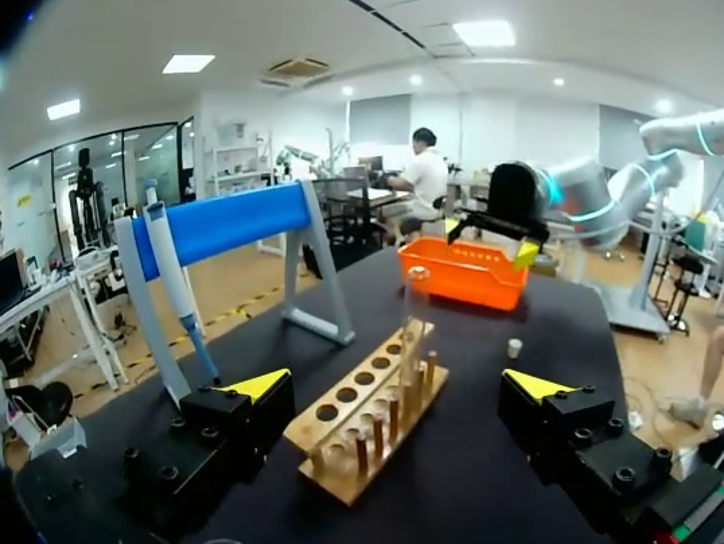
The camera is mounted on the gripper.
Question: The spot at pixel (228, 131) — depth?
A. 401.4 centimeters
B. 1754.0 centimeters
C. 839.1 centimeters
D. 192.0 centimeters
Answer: A.

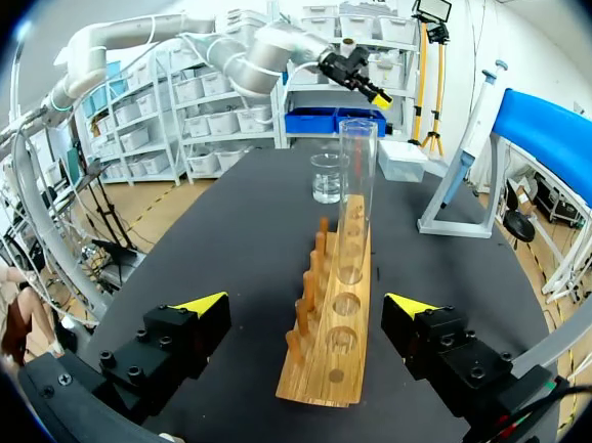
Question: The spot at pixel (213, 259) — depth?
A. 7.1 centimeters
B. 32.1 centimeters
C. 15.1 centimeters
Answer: B.

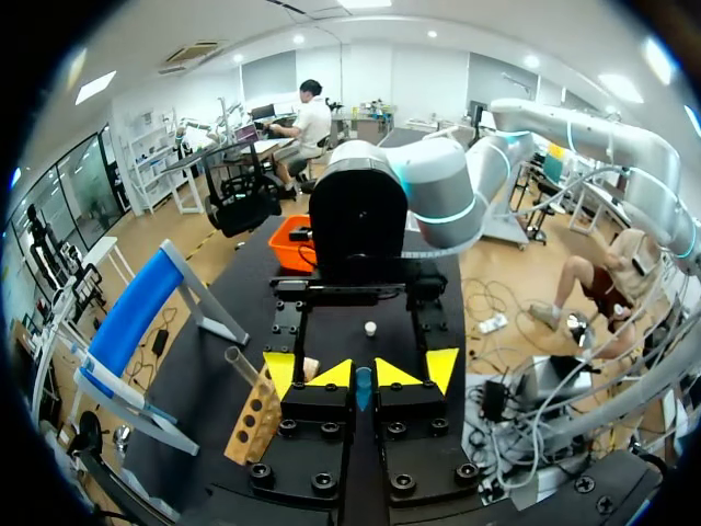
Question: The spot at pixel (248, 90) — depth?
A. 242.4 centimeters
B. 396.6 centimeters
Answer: B.

